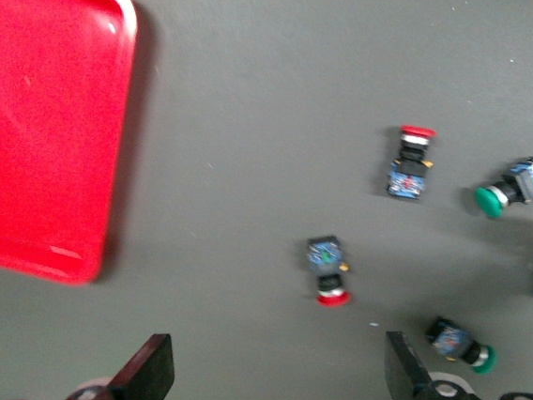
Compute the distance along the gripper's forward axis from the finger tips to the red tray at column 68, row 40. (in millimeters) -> 243 millimetres
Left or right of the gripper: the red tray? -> Left
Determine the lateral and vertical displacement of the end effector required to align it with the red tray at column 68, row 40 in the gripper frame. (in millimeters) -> 242 millimetres left and 233 millimetres up
